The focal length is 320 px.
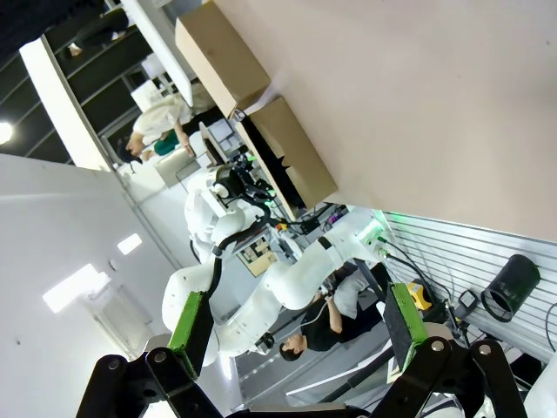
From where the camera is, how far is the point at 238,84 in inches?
24.01

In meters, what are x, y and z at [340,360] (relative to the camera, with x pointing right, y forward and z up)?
(0.704, 3.299, -1.638)

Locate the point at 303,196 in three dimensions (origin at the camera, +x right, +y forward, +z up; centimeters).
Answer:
(5.3, 67.3, 4.0)

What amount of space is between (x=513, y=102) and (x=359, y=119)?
0.844 ft

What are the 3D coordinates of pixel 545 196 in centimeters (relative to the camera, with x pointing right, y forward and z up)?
(24.1, 21.4, 1.7)

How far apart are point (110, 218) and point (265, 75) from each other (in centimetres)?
427.0

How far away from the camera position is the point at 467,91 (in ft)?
0.772

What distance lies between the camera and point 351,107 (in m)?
0.437

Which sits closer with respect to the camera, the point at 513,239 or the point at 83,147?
the point at 513,239

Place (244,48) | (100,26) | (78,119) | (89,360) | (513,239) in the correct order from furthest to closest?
(78,119) → (100,26) → (89,360) → (244,48) → (513,239)

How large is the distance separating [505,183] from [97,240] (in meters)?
3.896

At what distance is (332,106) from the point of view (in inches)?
18.92

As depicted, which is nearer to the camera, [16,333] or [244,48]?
[244,48]

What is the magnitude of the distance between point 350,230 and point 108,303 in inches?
107.38

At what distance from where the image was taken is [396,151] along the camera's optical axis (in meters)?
0.407

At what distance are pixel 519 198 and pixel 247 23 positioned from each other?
1.753ft

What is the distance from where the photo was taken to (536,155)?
203 mm

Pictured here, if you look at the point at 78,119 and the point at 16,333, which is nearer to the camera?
the point at 16,333

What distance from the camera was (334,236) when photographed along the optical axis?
94.8cm

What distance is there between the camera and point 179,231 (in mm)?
5855

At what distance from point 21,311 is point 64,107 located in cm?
504.5

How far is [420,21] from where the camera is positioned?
0.227 m

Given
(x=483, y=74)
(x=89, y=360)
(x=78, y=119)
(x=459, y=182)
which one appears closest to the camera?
(x=483, y=74)
